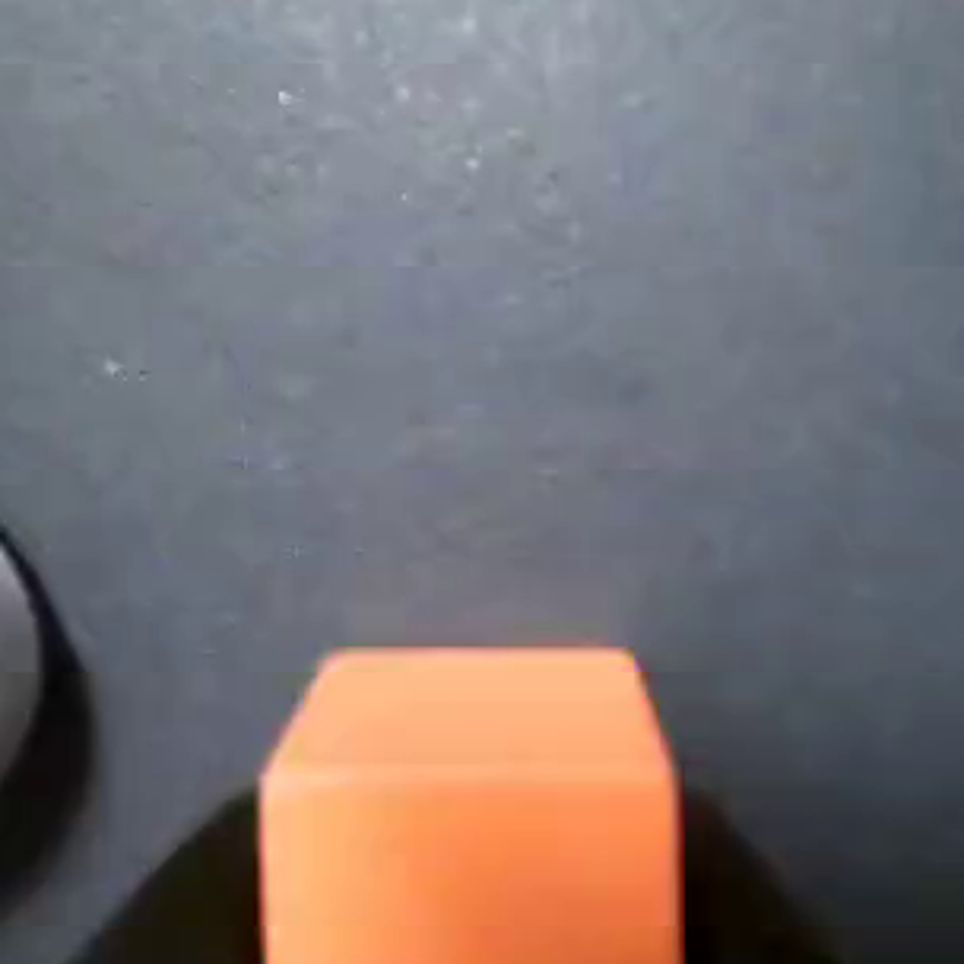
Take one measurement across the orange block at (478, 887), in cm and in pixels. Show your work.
Actual size ~ 3.1 cm
Edges: (261, 887), (683, 887)
Size in the image = 683 - 261 = 422 px
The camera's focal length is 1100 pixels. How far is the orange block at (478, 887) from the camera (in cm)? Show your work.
Depth = focal length * actual size / size in the image = 1100 * 3.1 / 422 = 8.1 cm
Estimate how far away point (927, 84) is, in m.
0.107
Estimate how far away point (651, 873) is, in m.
0.082
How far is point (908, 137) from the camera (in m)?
0.107
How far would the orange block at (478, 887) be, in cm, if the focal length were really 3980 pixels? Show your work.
Depth = focal length * actual size / size in the image = 3980 * 3.1 / 422 = 29.2 cm
